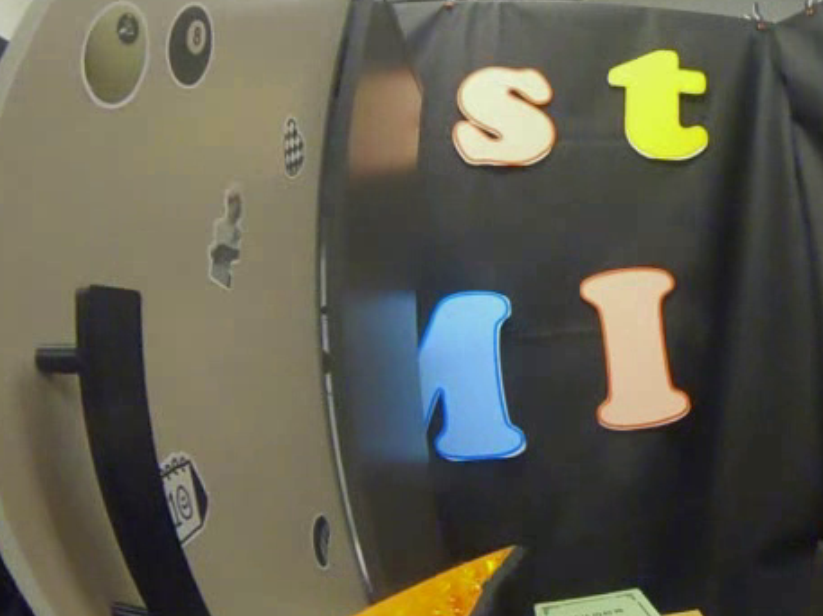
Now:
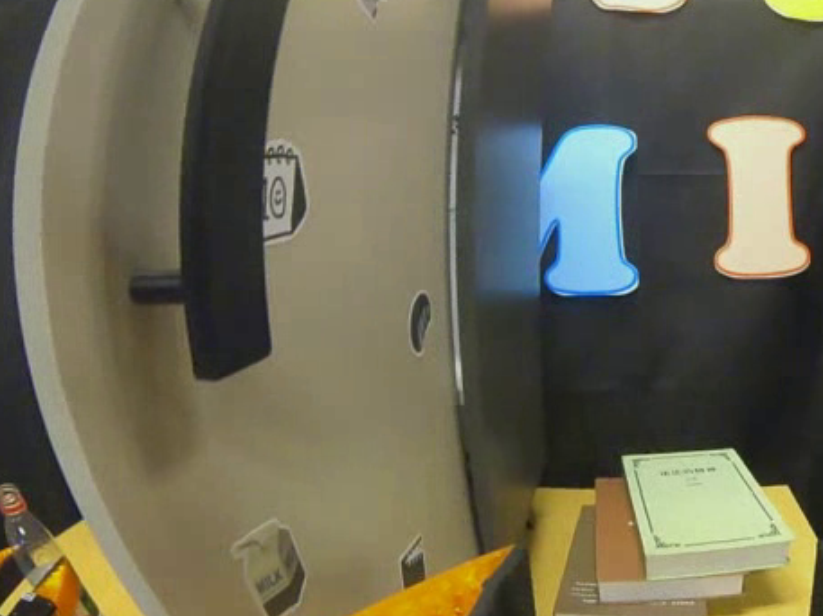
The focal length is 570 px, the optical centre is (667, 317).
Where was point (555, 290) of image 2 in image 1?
[446, 457]
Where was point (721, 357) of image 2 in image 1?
[613, 504]
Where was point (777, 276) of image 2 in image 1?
[659, 424]
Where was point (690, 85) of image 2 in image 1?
[559, 239]
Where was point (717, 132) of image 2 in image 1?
[589, 288]
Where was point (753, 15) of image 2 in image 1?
[618, 158]
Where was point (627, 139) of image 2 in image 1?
[501, 303]
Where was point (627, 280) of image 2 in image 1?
[515, 442]
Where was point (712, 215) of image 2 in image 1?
[590, 371]
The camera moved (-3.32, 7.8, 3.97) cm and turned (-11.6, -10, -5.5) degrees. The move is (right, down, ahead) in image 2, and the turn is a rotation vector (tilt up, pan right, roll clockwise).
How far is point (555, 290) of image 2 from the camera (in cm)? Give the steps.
Match in image 1: (446, 457)
Lens distortion: too large to triangulate
Depth by eye ≈ 79.7 cm
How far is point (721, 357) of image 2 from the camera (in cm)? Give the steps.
Match in image 1: (613, 504)
Lens distortion: too large to triangulate
Depth by eye ≈ 85.9 cm
